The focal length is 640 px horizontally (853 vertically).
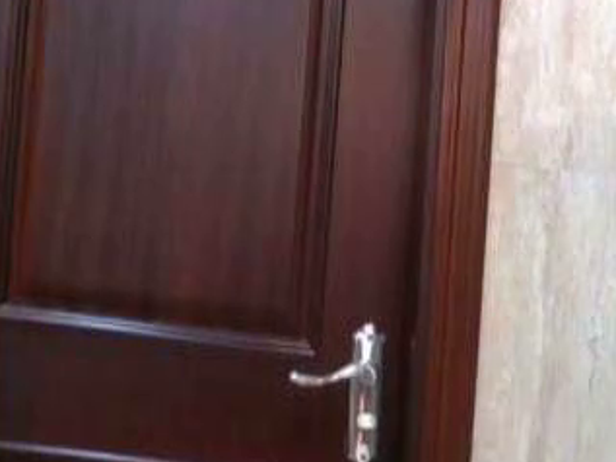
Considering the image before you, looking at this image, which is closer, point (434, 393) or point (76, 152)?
point (434, 393)

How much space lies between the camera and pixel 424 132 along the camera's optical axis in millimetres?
822

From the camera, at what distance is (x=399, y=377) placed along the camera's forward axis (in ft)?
2.72

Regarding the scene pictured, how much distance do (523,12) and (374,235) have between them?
0.28 metres

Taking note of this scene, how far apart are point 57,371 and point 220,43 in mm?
399

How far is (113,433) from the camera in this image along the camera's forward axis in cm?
84.1

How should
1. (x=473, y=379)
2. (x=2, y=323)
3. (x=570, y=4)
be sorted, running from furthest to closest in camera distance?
(x=2, y=323), (x=570, y=4), (x=473, y=379)

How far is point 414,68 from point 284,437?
42.0cm

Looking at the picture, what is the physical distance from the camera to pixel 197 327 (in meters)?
0.85

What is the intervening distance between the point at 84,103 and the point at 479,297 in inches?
21.98

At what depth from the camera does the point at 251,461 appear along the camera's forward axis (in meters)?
0.84

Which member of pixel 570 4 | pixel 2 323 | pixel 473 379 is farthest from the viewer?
pixel 2 323

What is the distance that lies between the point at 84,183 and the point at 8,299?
154 mm

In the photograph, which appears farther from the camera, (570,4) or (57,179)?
(57,179)

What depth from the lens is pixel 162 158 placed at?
2.873ft

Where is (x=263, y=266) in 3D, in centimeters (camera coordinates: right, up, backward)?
(-6.0, -3.8, -86.2)

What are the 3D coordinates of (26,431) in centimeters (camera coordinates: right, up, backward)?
(-37.5, -20.2, -84.1)

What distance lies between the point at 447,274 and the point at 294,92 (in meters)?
0.29

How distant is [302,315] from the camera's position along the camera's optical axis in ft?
2.81

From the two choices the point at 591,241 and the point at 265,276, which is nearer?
the point at 591,241

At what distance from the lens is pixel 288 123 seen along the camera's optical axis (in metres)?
0.88

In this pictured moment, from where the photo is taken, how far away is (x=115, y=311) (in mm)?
856

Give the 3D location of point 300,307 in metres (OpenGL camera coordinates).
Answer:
(-0.010, -0.079, -0.857)
